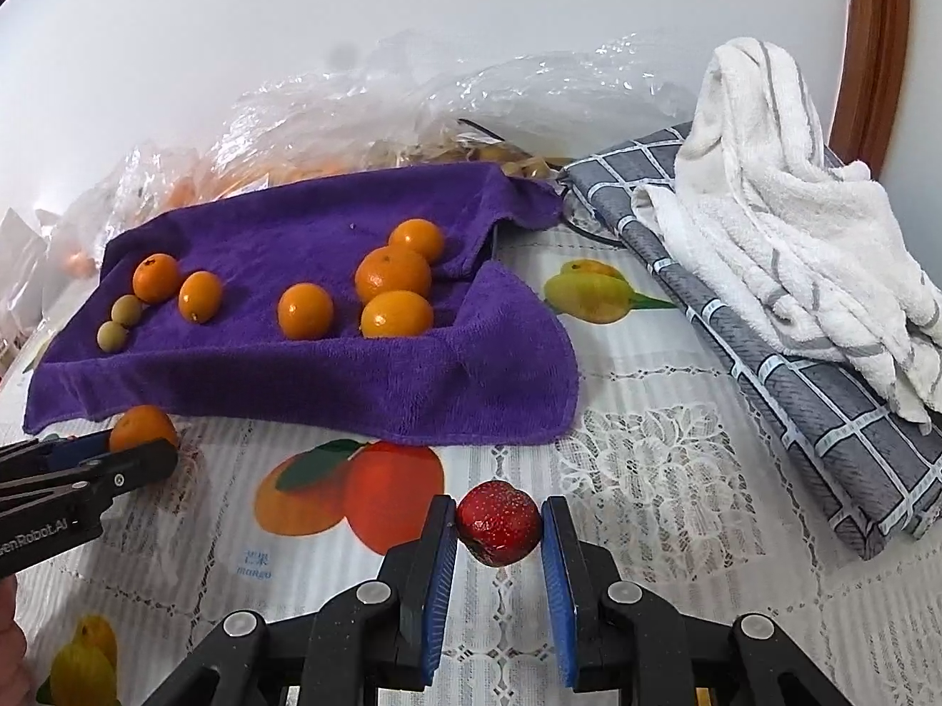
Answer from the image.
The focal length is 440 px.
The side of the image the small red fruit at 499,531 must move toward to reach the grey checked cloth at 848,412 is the right.
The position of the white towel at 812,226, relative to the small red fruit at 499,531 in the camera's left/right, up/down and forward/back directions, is 6.1 in right, 4.7 in up and 2.1 in forward.
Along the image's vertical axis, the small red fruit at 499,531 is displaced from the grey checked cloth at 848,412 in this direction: down.
